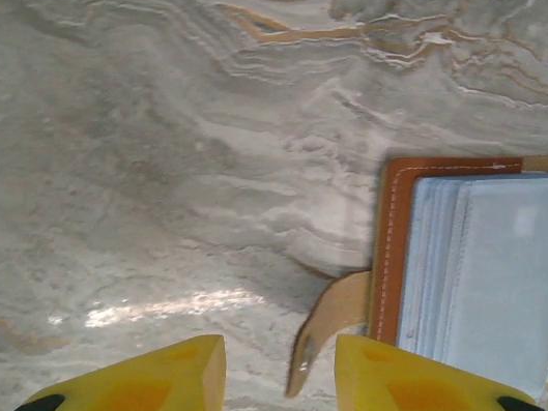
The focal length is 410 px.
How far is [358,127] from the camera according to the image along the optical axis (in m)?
0.133

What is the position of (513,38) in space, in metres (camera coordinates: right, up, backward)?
(0.083, 0.058, -0.139)

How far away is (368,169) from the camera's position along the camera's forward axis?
13.8 centimetres

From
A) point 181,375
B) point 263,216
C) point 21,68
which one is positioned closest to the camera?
point 181,375

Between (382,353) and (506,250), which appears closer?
(382,353)

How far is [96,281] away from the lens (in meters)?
0.123

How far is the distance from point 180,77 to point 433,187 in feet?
0.291

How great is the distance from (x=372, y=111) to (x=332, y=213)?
36mm

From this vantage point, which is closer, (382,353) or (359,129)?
(382,353)

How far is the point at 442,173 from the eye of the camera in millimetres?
142

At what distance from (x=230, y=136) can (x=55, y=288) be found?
0.069 m

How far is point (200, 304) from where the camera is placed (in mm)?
134

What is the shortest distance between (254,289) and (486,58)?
113mm

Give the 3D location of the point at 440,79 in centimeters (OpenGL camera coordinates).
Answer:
(5.6, 4.3, -13.6)

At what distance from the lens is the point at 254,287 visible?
0.138 metres

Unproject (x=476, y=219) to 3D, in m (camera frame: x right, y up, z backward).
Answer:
(0.069, -0.005, -0.137)

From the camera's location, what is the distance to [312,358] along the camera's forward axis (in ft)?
0.498

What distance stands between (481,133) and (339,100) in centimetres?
5.7

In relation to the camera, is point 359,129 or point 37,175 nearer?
point 37,175

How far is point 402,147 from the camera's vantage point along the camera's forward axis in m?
0.139

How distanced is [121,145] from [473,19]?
0.394ft

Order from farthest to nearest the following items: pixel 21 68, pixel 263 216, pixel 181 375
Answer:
pixel 263 216
pixel 21 68
pixel 181 375

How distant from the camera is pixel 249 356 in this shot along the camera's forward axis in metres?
0.144
